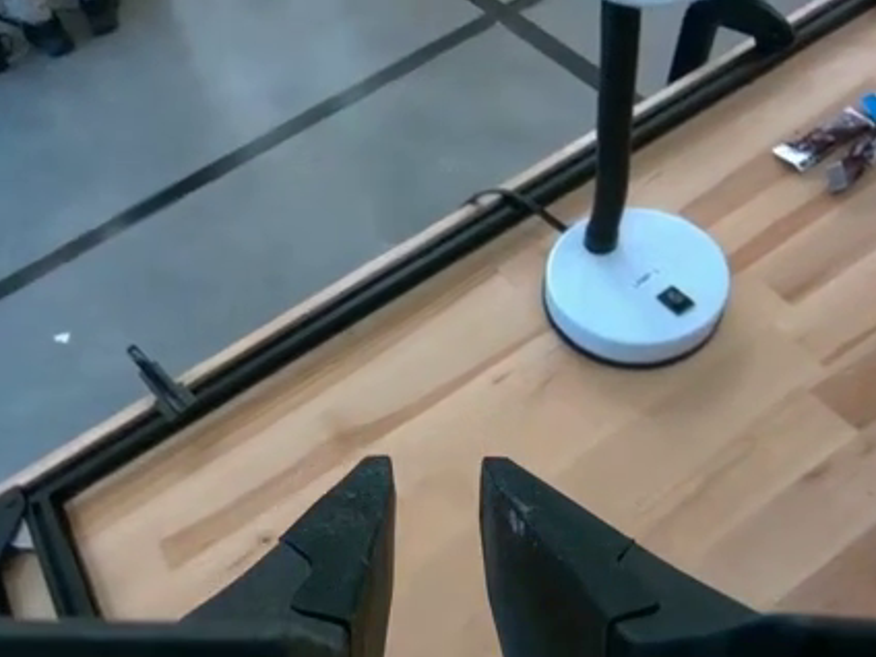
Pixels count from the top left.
the black frame rail at 19,521 z-depth	46.4 centimetres
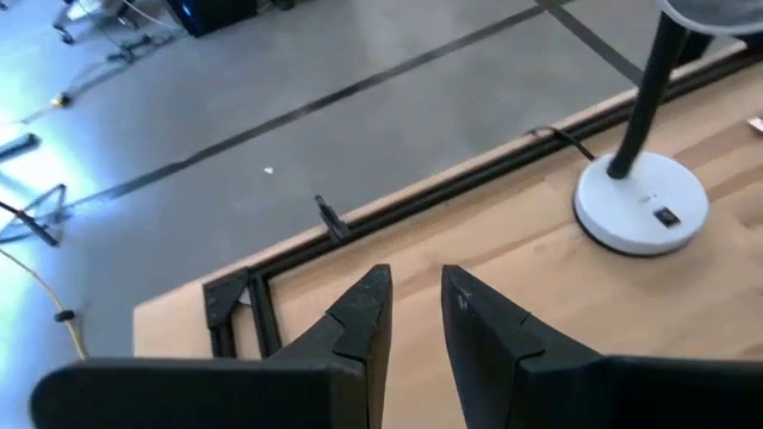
the black frame rail z-depth	47.8 centimetres
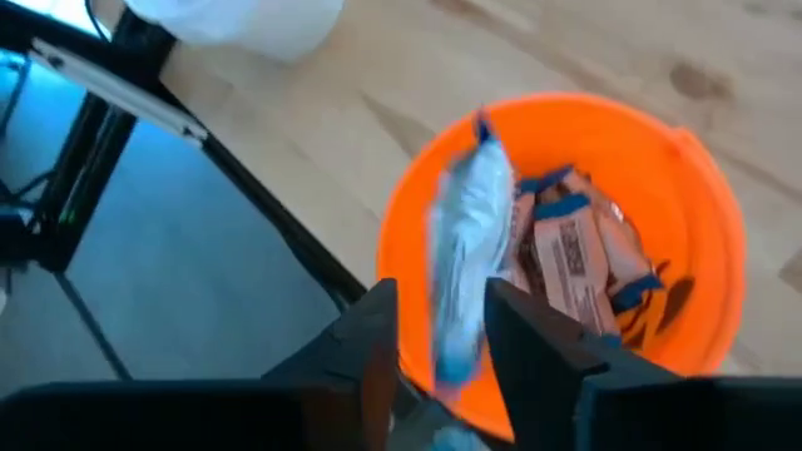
the orange basket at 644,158 z-depth	17.3 centimetres
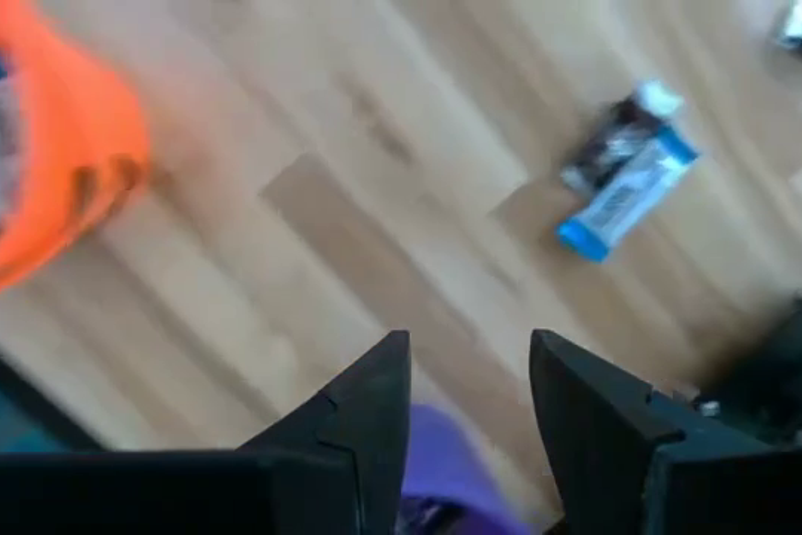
the orange basket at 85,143 z-depth	19.5 centimetres
